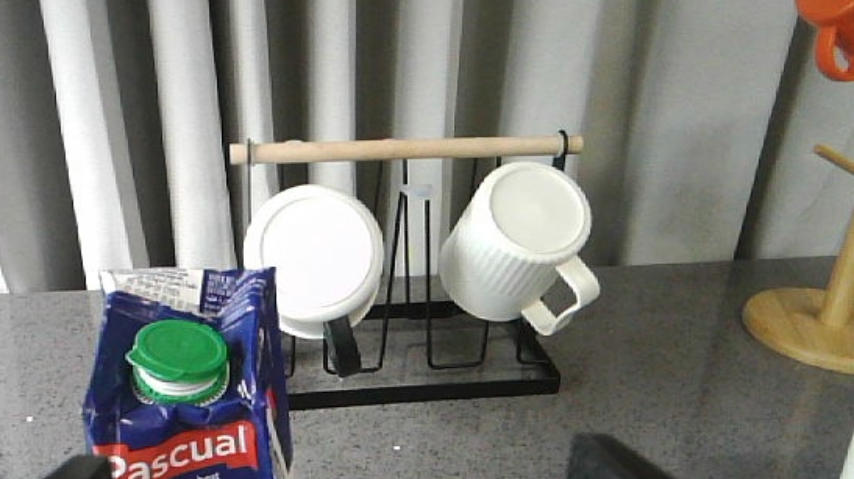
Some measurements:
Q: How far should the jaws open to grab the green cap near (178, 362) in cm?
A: 3.2 centimeters
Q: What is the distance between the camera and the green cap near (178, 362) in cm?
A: 24.6 centimeters
